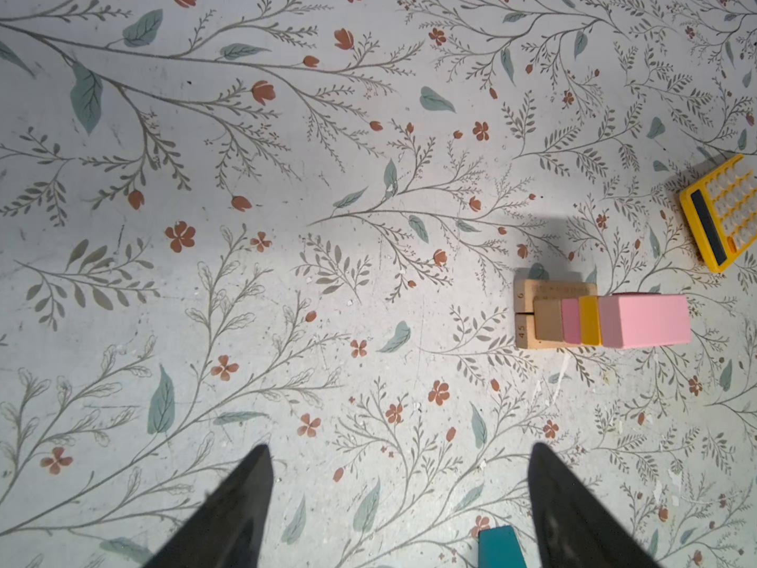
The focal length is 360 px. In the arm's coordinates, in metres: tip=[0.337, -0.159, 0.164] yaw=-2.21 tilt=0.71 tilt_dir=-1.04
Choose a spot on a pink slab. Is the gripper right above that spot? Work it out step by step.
Pink slab: pixel (639, 319)
Spot straight below the gripper: (322, 385)
Error right in the image: about 0.174 m
Error up in the image: about 0.039 m
Image right, in the arm's axes = (cos(yaw), sin(yaw)) = (cos(-2.21), sin(-2.21)) = (-0.597, -0.803)
Image up, in the arm's axes = (-sin(yaw), cos(yaw)) = (0.803, -0.597)
Move = error right * image right + error up * image up = 0.174 * (-0.597, -0.803) + 0.039 * (0.803, -0.597) = (-0.073, -0.163) m
Goal = tip + move = (0.337, -0.159) + (-0.073, -0.163) = (0.264, -0.322) m
Distance to move = sqrt((-0.073)^2 + (-0.163)^2) = 0.179 m
Lined up (within 0.02 m)? 0.179 >= 0.02, so no
